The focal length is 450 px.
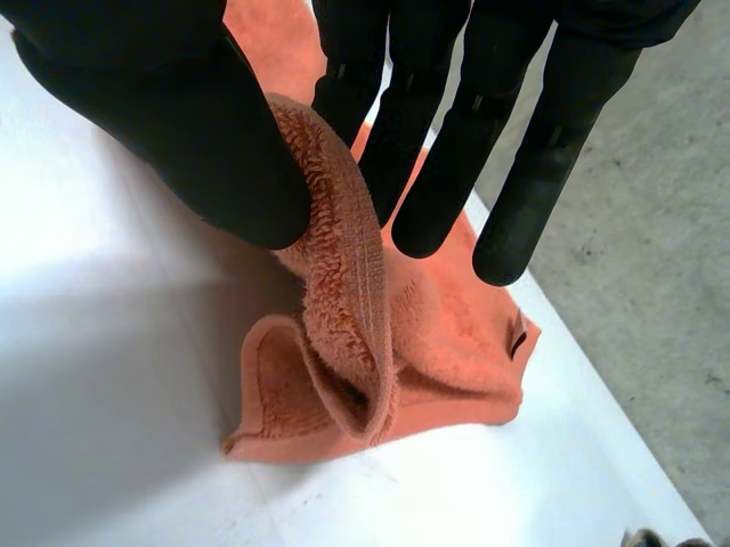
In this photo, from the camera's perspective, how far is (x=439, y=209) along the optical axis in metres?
0.134

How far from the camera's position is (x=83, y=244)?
0.171 meters

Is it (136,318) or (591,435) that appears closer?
(136,318)

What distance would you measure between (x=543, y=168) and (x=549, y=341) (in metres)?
0.453

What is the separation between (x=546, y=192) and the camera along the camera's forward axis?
0.388ft

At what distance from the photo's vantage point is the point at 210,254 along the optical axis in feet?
0.684

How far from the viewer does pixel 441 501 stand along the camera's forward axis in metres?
0.234

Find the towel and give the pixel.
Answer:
(342, 296)

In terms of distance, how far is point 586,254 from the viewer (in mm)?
598

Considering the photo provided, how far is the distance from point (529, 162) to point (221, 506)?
0.483 feet

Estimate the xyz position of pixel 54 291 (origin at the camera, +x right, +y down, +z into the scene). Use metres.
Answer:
(-0.106, 0.007, 0.153)

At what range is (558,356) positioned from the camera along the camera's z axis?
514 mm

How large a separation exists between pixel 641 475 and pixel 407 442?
1.302 feet

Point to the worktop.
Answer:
[114,433]

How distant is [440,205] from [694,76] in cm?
56.2

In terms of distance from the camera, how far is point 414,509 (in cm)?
21.7

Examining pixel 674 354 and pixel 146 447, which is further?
pixel 674 354

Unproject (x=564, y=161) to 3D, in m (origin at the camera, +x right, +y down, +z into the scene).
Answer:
(0.053, -0.028, 0.117)

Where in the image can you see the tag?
(517,339)
